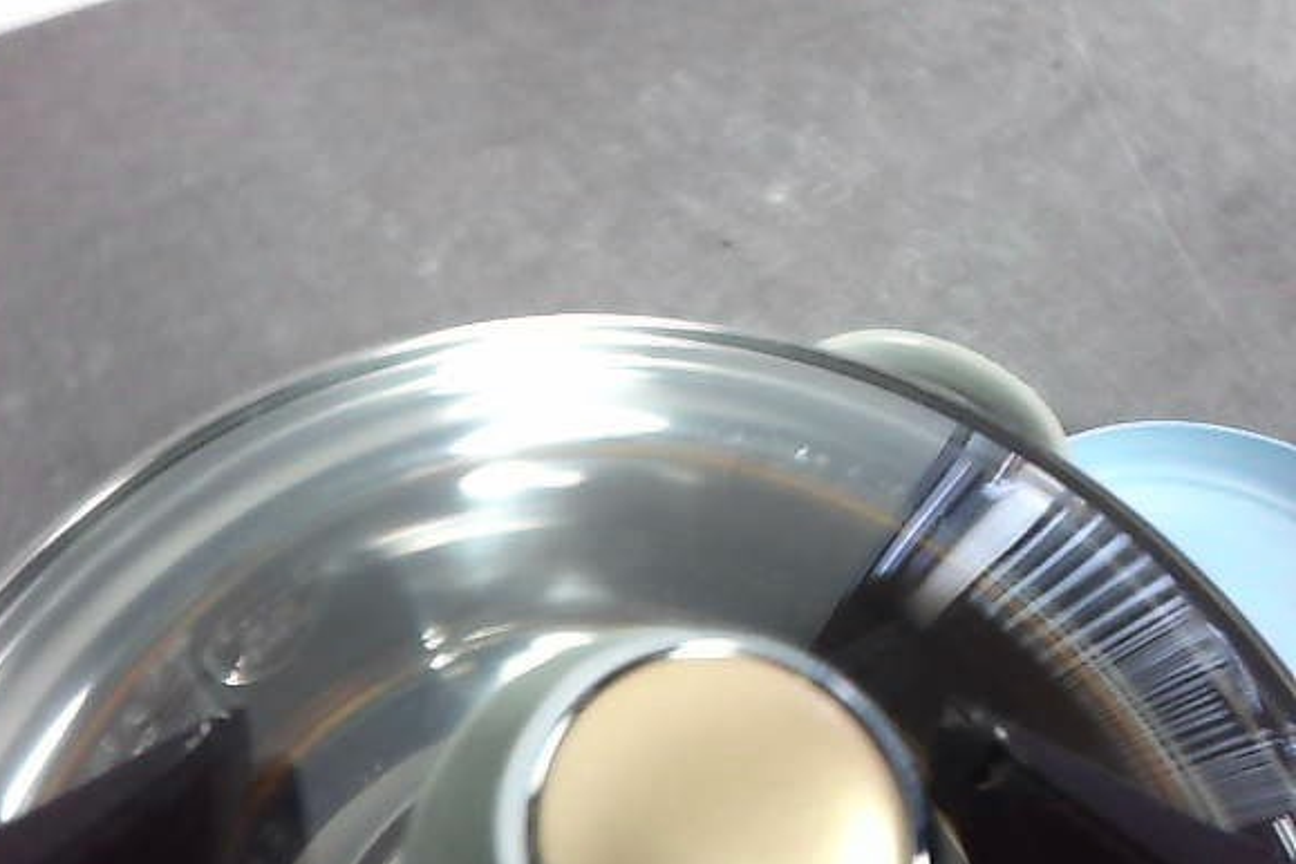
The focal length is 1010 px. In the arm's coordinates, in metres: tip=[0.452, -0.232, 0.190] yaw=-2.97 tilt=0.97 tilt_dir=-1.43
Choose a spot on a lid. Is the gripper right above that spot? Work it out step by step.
Lid: pixel (392, 531)
Where the gripper would land: (595, 737)
Error right in the picture ≈ -0.038 m
Error up in the picture ≈ 0.060 m
Picture right, in the arm's axes = (cos(yaw), sin(yaw)) = (cos(-2.97), sin(-2.97)) = (-0.985, -0.171)
Picture up, in the arm's axes = (-sin(yaw), cos(yaw)) = (0.171, -0.985)
Move = error right · picture right + error up · picture up = -0.038 · (-0.985, -0.171) + 0.060 · (0.171, -0.985) = (0.048, -0.053) m
New position = tip + move = (0.452, -0.232) + (0.048, -0.053) = (0.500, -0.285) m
Length of the move = √(0.048² + (-0.053)²) = 0.072 m
Lined up (within 0.02 m)? 0.072 ≥ 0.02, so no
